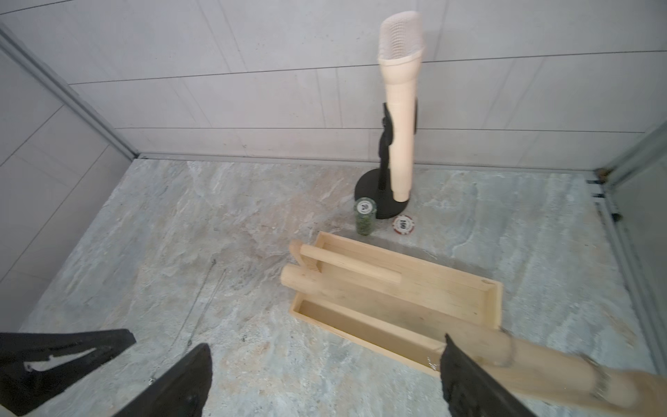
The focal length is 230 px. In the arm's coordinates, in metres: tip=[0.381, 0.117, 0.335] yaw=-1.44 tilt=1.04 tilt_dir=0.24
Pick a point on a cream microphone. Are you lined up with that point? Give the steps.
Cream microphone: at (401, 41)
Going straight down, the gripper lands at: (359, 374)
Offset right in the picture ≈ 0.075 m
Offset up in the picture ≈ 0.263 m
Picture right, in the arm's axes = (cos(yaw), sin(yaw)) = (cos(-1.44), sin(-1.44)) = (0.130, -0.991)
Picture up, in the arm's axes = (-sin(yaw), cos(yaw)) = (0.991, 0.130)
Move = offset right × picture right + offset up × picture up = 0.075 × (0.130, -0.991) + 0.263 × (0.991, 0.130) = (0.270, -0.040) m
New position = tip + move = (0.381, 0.117) + (0.270, -0.040) = (0.651, 0.077) m
Length of the move = √(0.270² + (-0.040)²) = 0.273 m
Lined up (within 0.02 m)? 0.273 ≥ 0.02, so no
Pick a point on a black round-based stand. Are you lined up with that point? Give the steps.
Black round-based stand: at (367, 188)
Going straight down, the gripper lands at: (359, 374)
Offset right in the picture ≈ 0.039 m
Offset up in the picture ≈ 0.314 m
Picture right, in the arm's axes = (cos(yaw), sin(yaw)) = (cos(-1.44), sin(-1.44)) = (0.130, -0.991)
Picture up, in the arm's axes = (-sin(yaw), cos(yaw)) = (0.991, 0.130)
Move = offset right × picture right + offset up × picture up = 0.039 × (0.130, -0.991) + 0.314 × (0.991, 0.130) = (0.316, 0.002) m
New position = tip + move = (0.381, 0.117) + (0.316, 0.002) = (0.697, 0.119) m
Length of the move = √(0.316² + 0.002²) = 0.316 m
Lined up (within 0.02 m)? 0.316 ≥ 0.02, so no
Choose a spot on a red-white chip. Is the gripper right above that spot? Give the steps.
Red-white chip: at (404, 223)
Going straight down, the gripper lands at: (359, 374)
Offset right in the picture ≈ 0.105 m
Offset up in the picture ≈ 0.237 m
Picture right, in the arm's axes = (cos(yaw), sin(yaw)) = (cos(-1.44), sin(-1.44)) = (0.130, -0.991)
Picture up, in the arm's axes = (-sin(yaw), cos(yaw)) = (0.991, 0.130)
Move = offset right × picture right + offset up × picture up = 0.105 × (0.130, -0.991) + 0.237 × (0.991, 0.130) = (0.249, -0.073) m
New position = tip + move = (0.381, 0.117) + (0.249, -0.073) = (0.630, 0.044) m
Length of the move = √(0.249² + (-0.073)²) = 0.259 m
Lined up (within 0.02 m)? 0.259 ≥ 0.02, so no
